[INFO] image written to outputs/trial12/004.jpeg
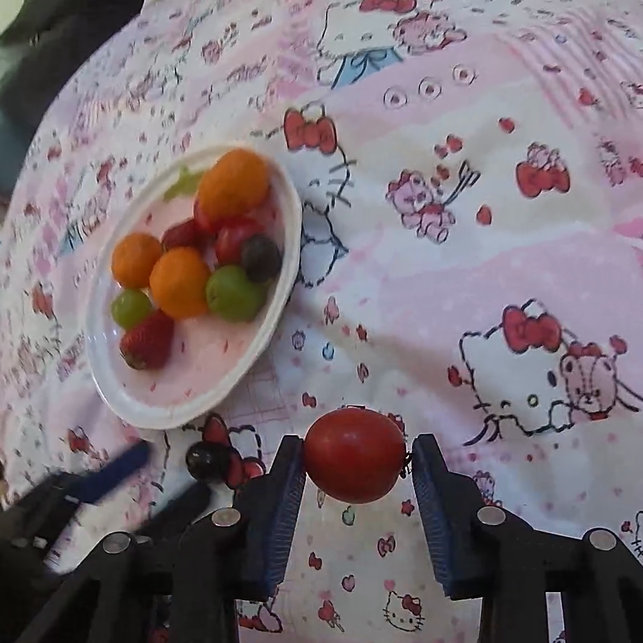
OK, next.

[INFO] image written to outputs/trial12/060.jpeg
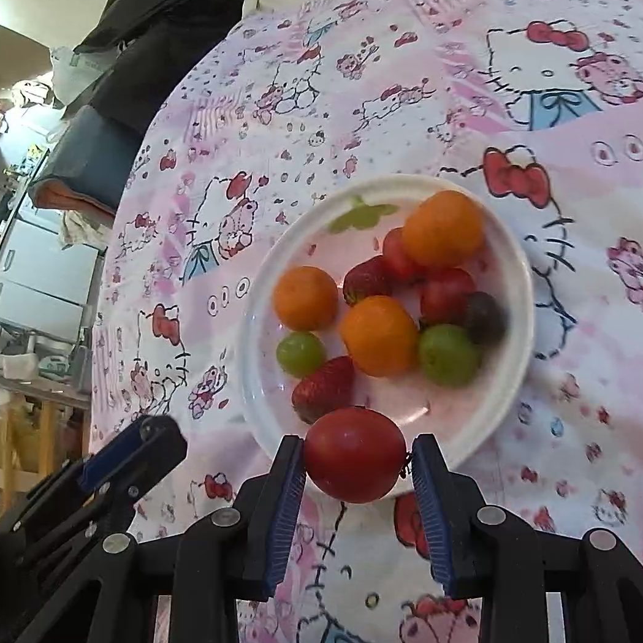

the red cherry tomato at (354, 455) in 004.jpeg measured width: 3.2 cm.
